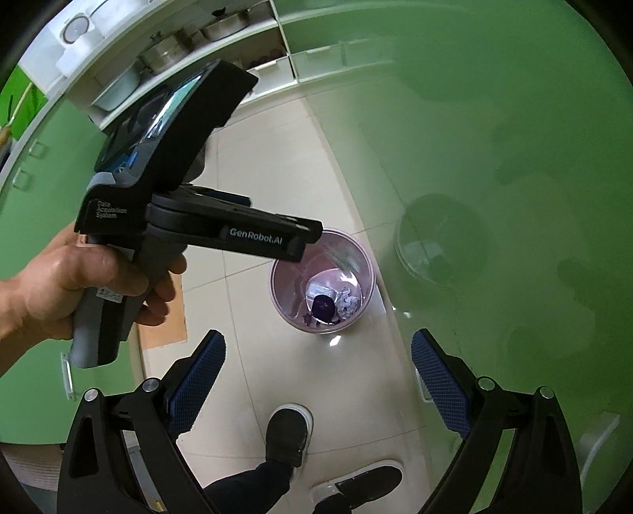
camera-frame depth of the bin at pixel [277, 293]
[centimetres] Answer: approx. 49.5 centimetres
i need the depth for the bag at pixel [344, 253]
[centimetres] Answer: approx. 55.4 centimetres
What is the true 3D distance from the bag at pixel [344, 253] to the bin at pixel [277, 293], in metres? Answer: approx. 0.177 metres
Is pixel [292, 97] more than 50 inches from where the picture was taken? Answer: no
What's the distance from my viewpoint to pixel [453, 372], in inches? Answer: approx. 2.9 inches
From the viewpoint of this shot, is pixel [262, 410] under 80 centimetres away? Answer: yes
